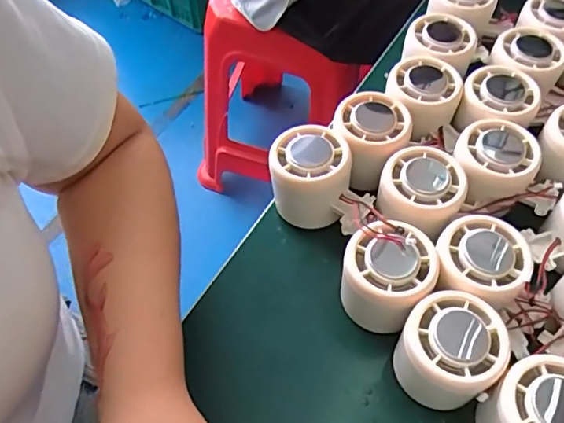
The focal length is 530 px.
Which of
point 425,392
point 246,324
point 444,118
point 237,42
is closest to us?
point 425,392

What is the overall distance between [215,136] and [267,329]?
0.862 meters

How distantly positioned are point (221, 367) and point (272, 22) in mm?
635

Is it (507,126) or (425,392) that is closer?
(425,392)

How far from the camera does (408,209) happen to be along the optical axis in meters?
0.340

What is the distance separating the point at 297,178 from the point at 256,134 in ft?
3.458

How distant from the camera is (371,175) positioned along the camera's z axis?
0.368m

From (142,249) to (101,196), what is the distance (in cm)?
4.4

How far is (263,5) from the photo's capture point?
82.8 centimetres

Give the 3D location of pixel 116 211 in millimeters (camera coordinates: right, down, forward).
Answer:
(-98, 0, 314)

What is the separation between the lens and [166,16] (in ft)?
5.520

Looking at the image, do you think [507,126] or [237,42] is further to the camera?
[237,42]

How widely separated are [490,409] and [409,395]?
1.82 inches

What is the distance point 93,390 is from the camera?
40.6cm

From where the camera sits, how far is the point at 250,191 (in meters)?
1.218

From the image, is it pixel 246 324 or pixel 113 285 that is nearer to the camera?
pixel 113 285

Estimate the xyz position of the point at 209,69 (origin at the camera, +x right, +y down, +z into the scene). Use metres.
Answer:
(-0.148, -0.291, 1.085)

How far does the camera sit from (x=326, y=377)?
335mm

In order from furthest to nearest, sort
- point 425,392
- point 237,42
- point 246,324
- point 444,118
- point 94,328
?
point 237,42 → point 444,118 → point 246,324 → point 425,392 → point 94,328

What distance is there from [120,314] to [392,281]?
0.152m

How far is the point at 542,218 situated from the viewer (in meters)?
0.367

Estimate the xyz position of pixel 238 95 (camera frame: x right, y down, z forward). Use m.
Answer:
(-0.118, -0.316, 1.439)

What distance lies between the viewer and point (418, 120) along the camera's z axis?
0.389m
